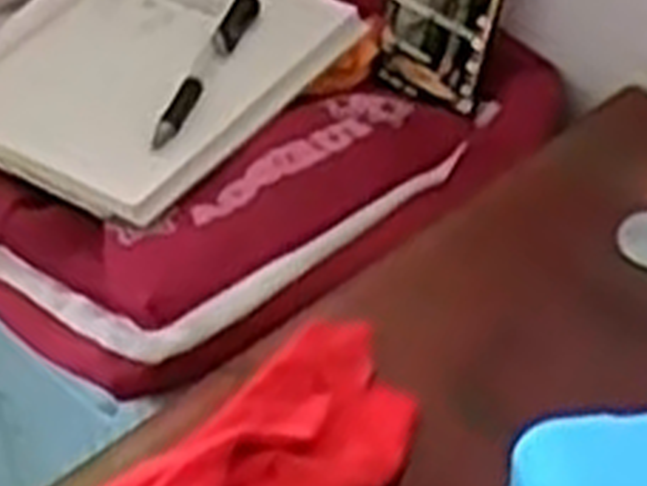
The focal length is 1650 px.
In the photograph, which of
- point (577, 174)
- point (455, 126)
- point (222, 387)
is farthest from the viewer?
point (455, 126)

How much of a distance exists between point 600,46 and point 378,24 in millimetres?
130

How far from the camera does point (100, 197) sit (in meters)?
0.80

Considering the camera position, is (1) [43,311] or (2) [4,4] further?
(2) [4,4]

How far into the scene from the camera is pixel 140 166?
2.643ft

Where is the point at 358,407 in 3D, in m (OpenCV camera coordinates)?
(0.014, 0.068, 0.684)

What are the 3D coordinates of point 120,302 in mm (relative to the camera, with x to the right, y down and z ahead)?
(-96, 28, 771)

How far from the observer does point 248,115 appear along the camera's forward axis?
83.7 cm

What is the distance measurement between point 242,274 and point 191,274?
0.02 meters

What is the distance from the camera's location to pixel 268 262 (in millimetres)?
780

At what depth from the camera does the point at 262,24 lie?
88.3 centimetres

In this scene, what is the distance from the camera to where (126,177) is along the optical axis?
0.80 m

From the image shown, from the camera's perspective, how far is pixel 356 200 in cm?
81.4

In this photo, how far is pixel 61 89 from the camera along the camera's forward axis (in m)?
0.84

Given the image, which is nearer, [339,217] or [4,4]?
[339,217]

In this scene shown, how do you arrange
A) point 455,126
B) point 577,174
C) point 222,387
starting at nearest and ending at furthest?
point 222,387
point 577,174
point 455,126

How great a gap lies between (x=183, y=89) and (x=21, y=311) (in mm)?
140

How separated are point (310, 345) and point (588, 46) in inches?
9.55

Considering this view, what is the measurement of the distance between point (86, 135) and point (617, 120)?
0.850 feet

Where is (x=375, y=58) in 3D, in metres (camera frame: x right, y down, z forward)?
(0.028, -0.101, 0.910)

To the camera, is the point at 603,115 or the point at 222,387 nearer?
the point at 222,387

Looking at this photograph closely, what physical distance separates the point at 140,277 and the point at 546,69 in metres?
0.24

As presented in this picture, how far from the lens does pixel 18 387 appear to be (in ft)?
3.27
